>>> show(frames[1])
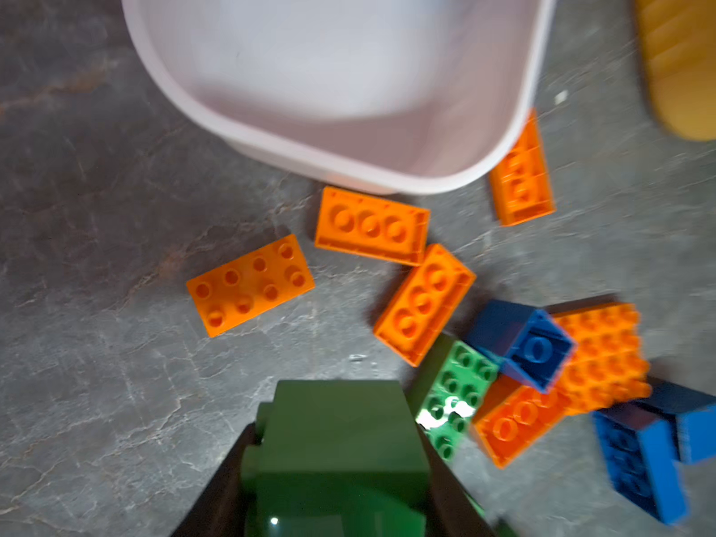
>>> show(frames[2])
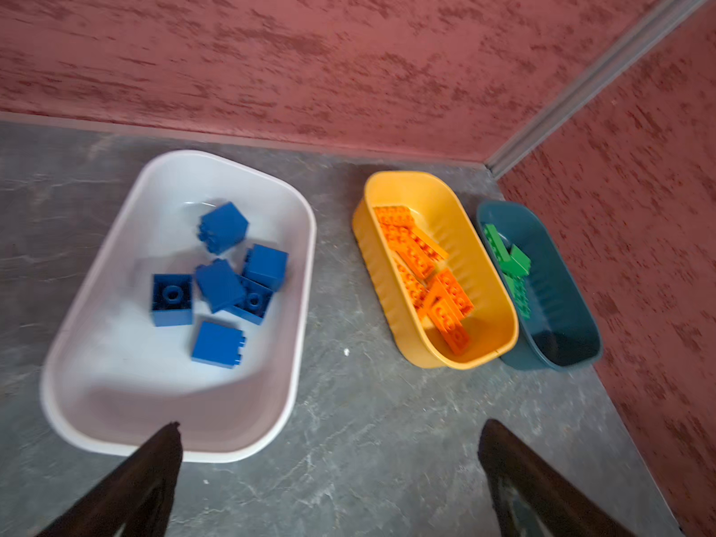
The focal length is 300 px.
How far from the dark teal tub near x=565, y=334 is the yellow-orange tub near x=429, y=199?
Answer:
292 mm
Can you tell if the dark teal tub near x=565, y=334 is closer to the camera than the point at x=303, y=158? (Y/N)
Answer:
N
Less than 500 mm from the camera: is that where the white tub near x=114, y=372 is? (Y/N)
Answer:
Y
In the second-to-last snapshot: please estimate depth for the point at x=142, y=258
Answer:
158 mm
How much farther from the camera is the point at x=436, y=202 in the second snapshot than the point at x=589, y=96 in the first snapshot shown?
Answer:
245 mm
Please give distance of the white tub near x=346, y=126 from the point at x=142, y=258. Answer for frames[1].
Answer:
137 mm
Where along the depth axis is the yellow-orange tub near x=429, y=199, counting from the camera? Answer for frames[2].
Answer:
474 mm
